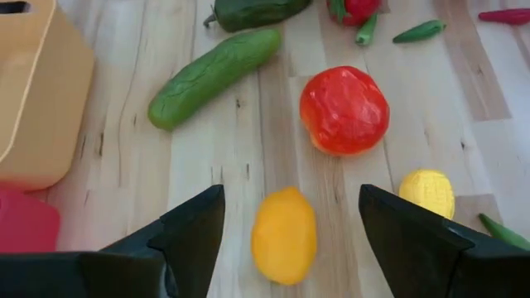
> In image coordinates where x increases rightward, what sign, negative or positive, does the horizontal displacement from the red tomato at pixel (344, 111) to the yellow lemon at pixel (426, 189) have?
positive
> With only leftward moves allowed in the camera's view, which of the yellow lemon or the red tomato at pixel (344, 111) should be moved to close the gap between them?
the yellow lemon
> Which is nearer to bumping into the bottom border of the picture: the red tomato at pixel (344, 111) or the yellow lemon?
the yellow lemon
